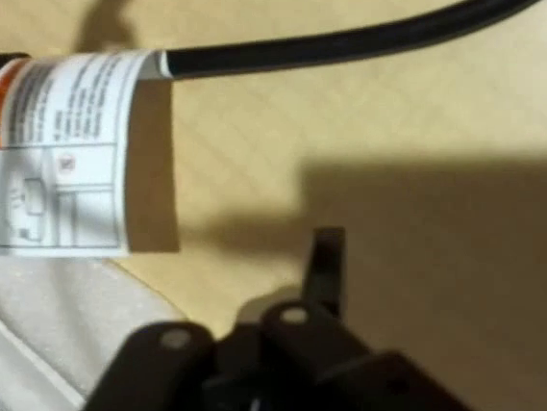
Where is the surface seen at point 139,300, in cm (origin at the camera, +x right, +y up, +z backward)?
(-4.0, -2.9, -22.5)

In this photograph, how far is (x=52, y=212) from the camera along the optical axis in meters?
0.197

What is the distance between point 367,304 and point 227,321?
0.045 m

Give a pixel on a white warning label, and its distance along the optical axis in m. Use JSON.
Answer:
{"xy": [61, 157], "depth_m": 0.195}

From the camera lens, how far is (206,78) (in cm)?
21.0

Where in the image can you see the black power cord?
(380, 38)

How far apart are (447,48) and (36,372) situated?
158 millimetres

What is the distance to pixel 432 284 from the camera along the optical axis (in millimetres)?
188

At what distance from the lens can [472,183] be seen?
0.179 meters

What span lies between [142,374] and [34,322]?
14.2 cm

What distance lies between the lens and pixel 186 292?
0.221m

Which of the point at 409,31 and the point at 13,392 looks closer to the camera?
the point at 409,31

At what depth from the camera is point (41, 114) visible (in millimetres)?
200

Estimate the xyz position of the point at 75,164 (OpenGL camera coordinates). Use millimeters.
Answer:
(-50, 11, -193)

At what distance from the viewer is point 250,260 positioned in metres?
0.210

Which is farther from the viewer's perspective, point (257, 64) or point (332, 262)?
point (257, 64)

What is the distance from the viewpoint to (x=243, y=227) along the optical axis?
210 millimetres

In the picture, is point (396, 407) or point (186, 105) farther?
point (186, 105)

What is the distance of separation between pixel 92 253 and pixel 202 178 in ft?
0.128
